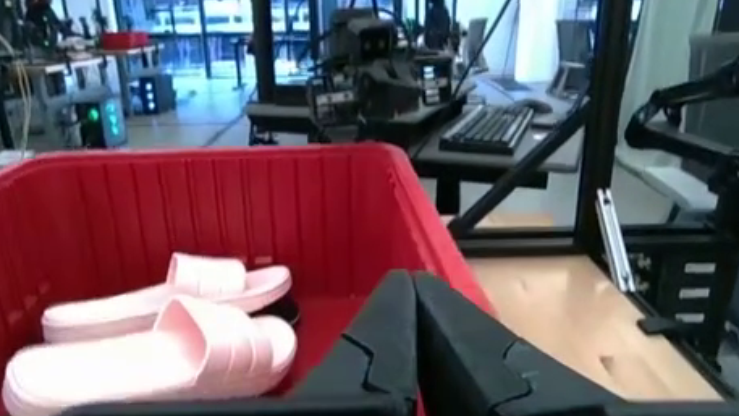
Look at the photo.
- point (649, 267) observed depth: 82cm
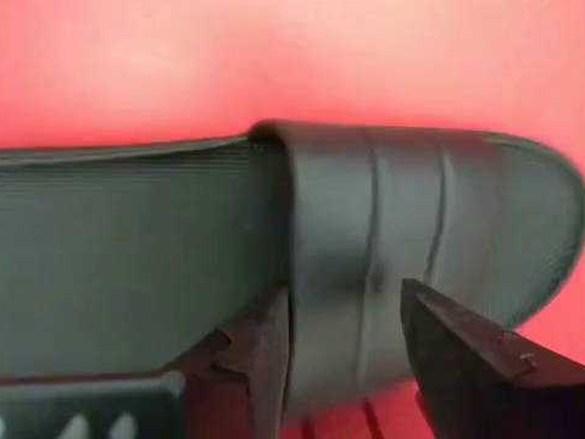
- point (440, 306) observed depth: 9cm
